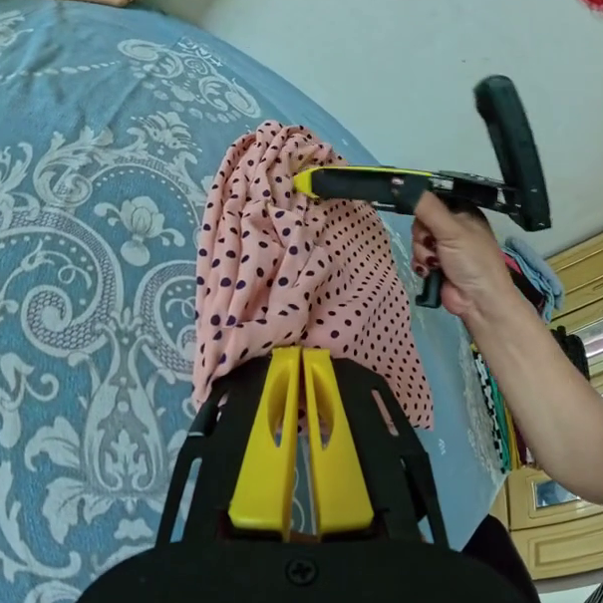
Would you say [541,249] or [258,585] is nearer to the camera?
[258,585]

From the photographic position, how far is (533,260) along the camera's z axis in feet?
4.63

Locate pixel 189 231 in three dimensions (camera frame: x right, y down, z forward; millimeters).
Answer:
(-107, -71, 261)

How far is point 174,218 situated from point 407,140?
1141 millimetres

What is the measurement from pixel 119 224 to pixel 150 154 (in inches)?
4.54

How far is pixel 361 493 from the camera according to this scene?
0.194 feet

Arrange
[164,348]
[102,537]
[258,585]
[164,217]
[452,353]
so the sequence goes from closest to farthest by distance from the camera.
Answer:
[258,585], [102,537], [164,348], [164,217], [452,353]

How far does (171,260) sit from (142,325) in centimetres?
7.0

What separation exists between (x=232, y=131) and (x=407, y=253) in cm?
53.9

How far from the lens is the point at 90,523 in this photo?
94 millimetres

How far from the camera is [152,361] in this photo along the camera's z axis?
178mm

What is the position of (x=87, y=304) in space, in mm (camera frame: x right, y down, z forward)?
(-146, -5, 161)

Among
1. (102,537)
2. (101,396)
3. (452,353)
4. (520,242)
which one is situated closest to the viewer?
(102,537)

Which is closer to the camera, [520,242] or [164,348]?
[164,348]

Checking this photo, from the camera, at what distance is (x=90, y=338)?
0.15m

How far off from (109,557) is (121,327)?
149mm

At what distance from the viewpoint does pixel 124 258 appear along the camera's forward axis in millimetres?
198

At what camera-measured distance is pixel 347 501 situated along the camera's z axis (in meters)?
0.06

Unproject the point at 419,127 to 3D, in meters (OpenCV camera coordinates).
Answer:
(0.466, -0.733, 0.993)

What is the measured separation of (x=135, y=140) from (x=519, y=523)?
106.90 inches

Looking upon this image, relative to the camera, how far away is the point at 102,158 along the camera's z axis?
0.721ft

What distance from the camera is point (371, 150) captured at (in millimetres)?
1090

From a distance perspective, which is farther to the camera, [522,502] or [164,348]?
[522,502]
